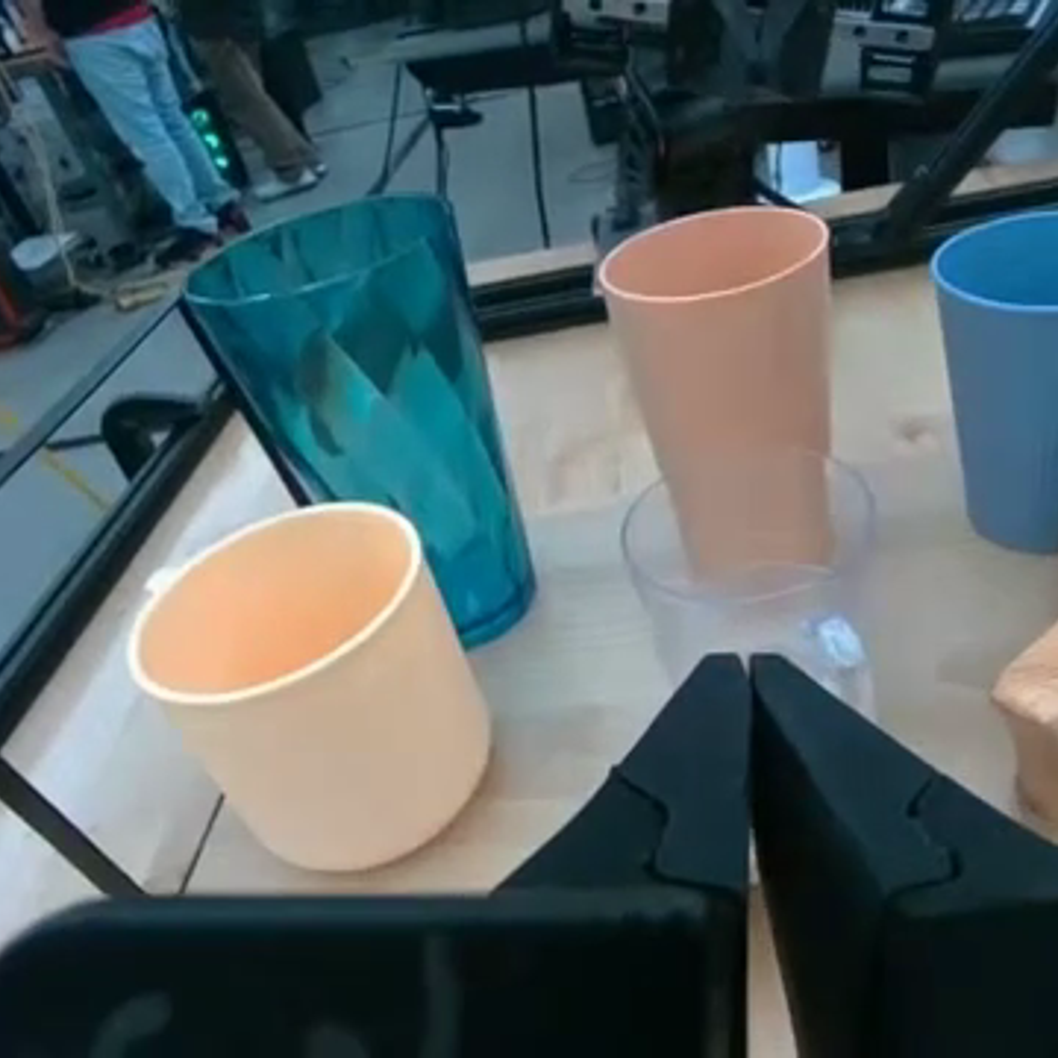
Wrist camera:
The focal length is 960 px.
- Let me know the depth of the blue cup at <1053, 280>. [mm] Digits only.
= 355
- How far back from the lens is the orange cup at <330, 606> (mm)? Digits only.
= 317
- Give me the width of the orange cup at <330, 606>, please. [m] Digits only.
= 0.078
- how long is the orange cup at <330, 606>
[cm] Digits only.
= 11.4
